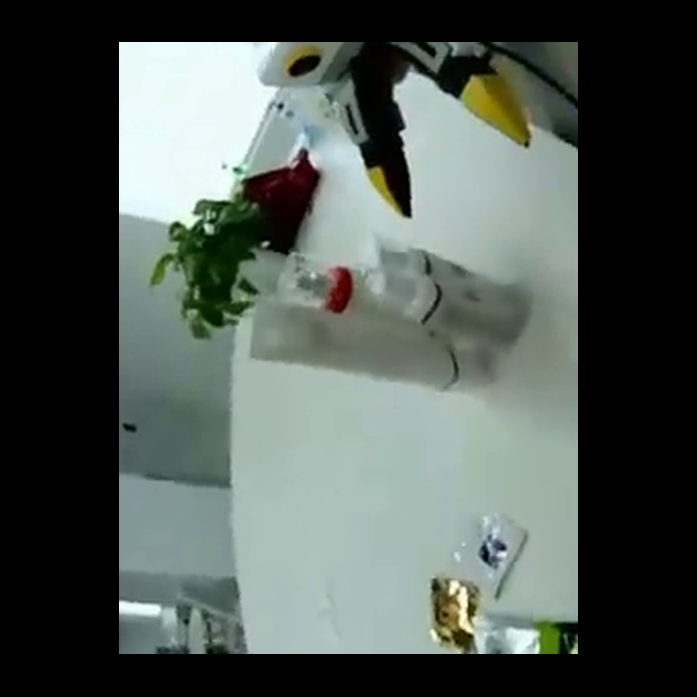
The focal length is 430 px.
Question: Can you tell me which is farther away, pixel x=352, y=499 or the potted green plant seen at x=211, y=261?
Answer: potted green plant seen at x=211, y=261

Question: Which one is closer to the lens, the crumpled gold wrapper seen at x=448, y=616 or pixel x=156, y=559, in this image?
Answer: crumpled gold wrapper seen at x=448, y=616

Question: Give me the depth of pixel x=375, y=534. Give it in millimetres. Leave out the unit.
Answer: 450

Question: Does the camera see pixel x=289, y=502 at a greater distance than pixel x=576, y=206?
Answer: yes

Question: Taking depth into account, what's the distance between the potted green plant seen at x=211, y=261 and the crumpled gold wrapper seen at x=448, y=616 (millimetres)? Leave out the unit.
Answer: 916

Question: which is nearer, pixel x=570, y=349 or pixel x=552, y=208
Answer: pixel x=570, y=349

